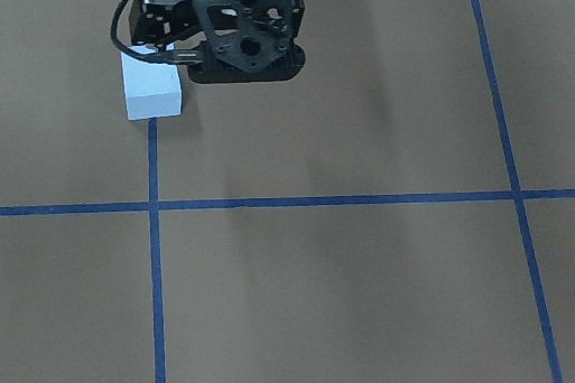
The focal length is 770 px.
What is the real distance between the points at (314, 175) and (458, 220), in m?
0.164
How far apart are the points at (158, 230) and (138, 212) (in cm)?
3.0
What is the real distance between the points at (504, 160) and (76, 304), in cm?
49.8
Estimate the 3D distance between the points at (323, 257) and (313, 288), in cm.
3.5
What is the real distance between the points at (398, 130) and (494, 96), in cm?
12.8
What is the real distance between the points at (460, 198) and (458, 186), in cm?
1.5
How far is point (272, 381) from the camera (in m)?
0.765
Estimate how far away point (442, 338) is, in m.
0.790
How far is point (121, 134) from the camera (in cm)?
86.7
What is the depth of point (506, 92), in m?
0.914
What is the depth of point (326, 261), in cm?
81.7
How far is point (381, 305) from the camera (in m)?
0.805
